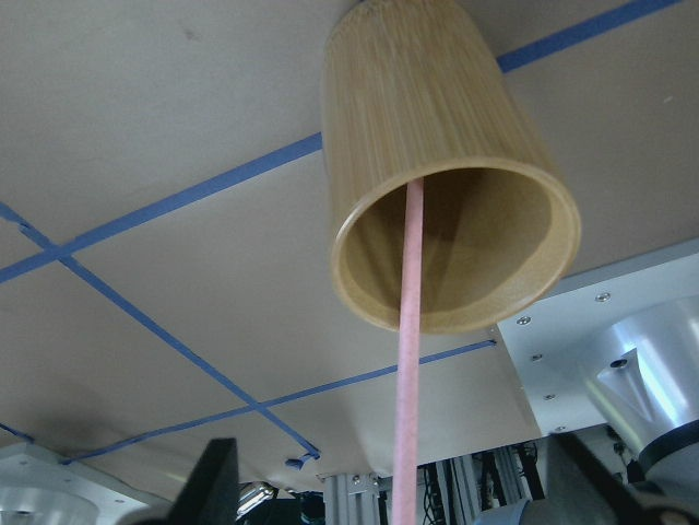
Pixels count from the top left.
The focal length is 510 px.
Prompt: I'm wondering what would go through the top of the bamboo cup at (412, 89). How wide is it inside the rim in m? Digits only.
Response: 0.08

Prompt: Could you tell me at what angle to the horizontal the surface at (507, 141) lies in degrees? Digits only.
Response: 88

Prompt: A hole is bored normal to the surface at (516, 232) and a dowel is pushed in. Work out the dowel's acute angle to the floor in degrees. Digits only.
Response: 3

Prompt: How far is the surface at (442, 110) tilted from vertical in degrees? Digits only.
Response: 1

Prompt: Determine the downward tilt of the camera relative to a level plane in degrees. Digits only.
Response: 43

